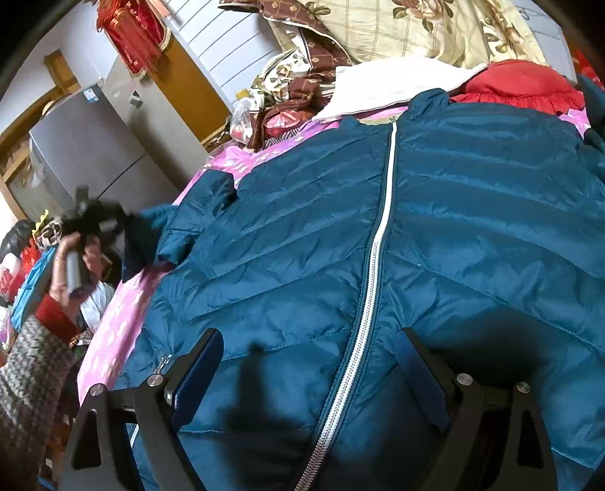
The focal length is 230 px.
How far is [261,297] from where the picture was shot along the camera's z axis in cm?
16.6

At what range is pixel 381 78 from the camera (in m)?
0.389

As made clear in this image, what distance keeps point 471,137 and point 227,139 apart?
943 millimetres

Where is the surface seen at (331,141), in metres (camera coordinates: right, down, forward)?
(0.042, -0.198, 0.321)

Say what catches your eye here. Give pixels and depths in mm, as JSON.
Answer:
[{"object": "blue jacket", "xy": [473, 196], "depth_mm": 127}]

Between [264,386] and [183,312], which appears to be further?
[183,312]

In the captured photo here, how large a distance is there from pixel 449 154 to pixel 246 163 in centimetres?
58.8

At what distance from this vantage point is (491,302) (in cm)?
8.3

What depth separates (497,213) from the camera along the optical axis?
10.6 centimetres

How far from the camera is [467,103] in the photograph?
21.4 centimetres

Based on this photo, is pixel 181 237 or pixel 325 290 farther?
pixel 181 237

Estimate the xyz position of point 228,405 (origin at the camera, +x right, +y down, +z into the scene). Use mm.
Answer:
(-45, 81, 115)

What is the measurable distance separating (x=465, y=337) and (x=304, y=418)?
0.087 m

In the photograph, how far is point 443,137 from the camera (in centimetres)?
19.7

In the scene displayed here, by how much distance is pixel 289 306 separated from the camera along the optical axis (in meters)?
0.149

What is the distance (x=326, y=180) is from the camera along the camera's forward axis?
9.77 inches

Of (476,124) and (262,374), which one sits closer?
(262,374)

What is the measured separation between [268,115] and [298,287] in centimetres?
77.6
